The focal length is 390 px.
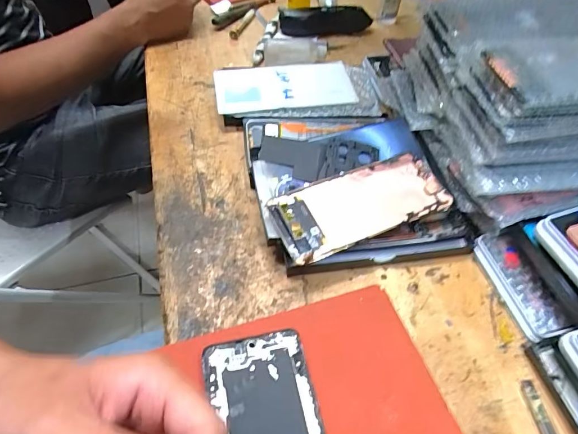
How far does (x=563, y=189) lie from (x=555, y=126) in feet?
0.204

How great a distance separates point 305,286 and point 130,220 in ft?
3.286

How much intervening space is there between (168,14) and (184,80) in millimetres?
93

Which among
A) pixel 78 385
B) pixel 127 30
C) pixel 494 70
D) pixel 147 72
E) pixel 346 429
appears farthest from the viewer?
pixel 147 72

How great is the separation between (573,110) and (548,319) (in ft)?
0.522

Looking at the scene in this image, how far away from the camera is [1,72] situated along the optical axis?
46.4 centimetres

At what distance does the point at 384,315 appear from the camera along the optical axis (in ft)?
1.045

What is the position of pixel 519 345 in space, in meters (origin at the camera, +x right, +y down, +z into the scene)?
(0.181, 0.101, 0.310)

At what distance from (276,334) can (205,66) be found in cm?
38.2

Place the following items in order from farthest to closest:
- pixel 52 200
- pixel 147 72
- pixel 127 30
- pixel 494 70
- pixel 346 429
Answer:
1. pixel 52 200
2. pixel 147 72
3. pixel 127 30
4. pixel 494 70
5. pixel 346 429

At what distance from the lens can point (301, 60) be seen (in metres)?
0.505

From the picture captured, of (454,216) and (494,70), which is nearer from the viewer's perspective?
(494,70)

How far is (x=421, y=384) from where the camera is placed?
28.9 centimetres

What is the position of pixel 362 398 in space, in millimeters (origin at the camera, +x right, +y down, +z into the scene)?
(52, 127, 277)

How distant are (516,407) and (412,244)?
140mm

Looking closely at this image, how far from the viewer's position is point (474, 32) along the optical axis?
330 mm

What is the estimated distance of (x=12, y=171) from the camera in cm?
59.4

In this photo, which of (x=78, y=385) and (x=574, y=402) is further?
(x=574, y=402)

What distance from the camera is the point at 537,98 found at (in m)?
0.274

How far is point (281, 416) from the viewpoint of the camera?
26.2 centimetres

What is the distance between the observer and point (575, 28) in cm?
33.2

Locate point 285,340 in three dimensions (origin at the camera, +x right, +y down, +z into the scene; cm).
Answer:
(-0.3, 9.2, 29.3)

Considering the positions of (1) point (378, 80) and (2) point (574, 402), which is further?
(1) point (378, 80)
